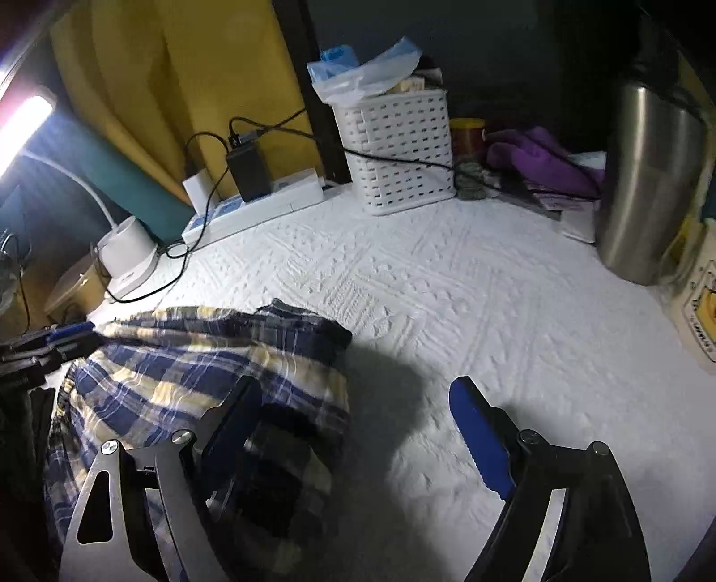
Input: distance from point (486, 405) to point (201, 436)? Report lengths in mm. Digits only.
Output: 95
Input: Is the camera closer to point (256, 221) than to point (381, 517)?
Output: No.
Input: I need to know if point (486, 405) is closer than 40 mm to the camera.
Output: No.
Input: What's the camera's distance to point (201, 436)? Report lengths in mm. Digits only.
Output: 68
